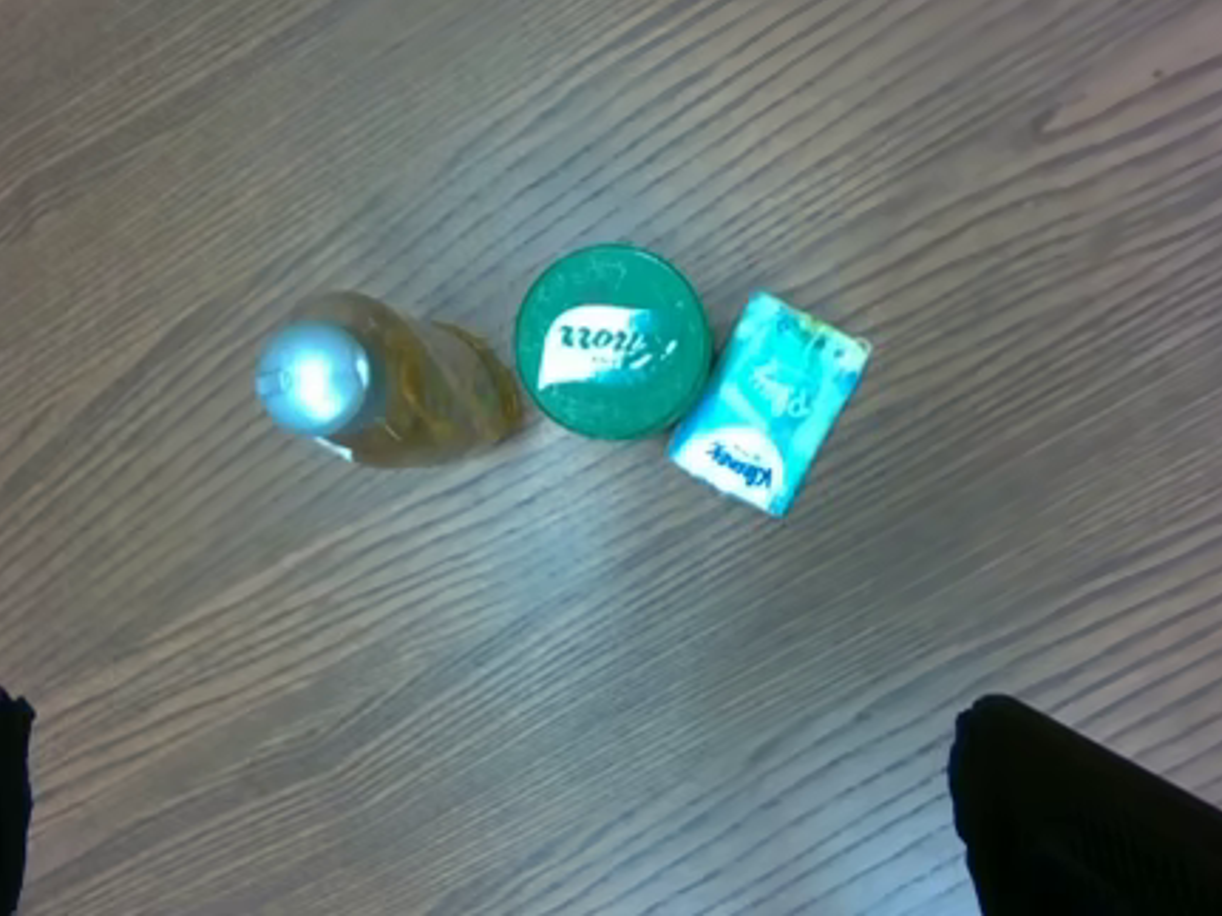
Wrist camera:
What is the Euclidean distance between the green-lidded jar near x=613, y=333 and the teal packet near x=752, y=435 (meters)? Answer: 0.084 m
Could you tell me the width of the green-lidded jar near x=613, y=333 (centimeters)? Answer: 6.3 cm
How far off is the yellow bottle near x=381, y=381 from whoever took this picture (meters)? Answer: 0.240 m
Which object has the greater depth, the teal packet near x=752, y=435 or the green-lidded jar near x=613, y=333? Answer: the teal packet
